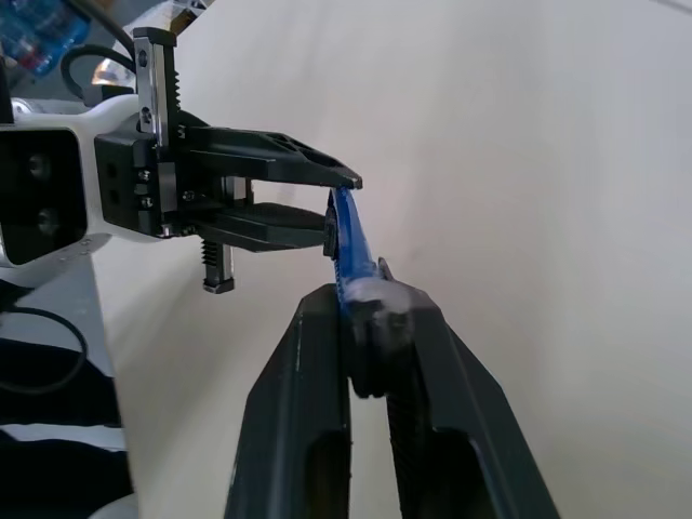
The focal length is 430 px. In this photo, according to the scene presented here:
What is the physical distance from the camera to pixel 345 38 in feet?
1.07

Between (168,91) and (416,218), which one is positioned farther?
(416,218)

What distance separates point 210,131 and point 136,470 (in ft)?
0.68

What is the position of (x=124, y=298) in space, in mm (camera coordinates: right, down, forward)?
(-163, 32, 321)

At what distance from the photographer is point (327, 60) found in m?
0.33

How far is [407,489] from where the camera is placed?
0.07 meters

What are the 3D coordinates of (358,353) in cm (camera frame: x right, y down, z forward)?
(0.3, 1.6, 7.1)

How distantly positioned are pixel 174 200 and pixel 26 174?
51 mm

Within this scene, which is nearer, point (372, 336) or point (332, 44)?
point (372, 336)

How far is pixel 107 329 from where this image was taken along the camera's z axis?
0.32 m

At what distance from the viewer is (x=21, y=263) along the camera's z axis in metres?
0.16

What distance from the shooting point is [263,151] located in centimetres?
14.4

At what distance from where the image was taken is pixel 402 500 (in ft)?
0.24

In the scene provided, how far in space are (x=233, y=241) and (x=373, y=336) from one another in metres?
0.10

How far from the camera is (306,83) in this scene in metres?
0.33

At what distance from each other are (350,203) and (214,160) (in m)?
0.06

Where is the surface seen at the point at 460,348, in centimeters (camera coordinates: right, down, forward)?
(2.1, 1.6, 7.2)

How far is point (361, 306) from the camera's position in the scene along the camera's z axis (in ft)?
0.25

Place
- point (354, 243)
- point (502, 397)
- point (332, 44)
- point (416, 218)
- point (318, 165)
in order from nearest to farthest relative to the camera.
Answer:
point (502, 397) → point (354, 243) → point (318, 165) → point (416, 218) → point (332, 44)

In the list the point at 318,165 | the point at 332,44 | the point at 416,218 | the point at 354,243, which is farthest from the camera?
the point at 332,44

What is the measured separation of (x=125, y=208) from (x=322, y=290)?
0.369ft

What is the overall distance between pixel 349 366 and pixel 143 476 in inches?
9.17

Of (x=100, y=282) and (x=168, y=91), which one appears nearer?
(x=168, y=91)
